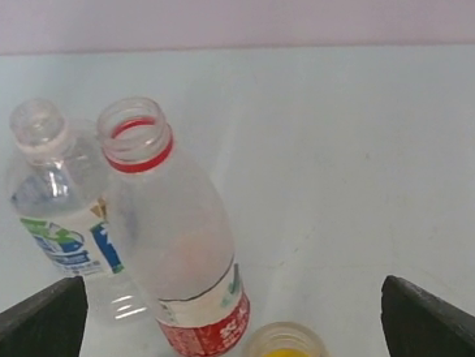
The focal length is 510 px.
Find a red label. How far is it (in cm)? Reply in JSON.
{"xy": [208, 340], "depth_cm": 31.9}
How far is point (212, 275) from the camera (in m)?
0.27
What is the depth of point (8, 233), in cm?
48.1
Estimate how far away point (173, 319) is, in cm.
29.6
